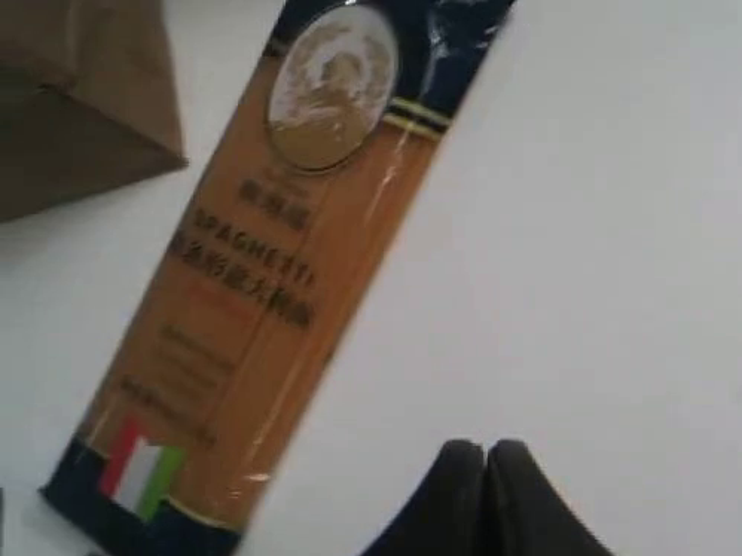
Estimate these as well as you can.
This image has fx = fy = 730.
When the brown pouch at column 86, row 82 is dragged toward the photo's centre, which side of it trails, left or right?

left

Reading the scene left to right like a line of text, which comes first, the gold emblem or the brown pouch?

the brown pouch

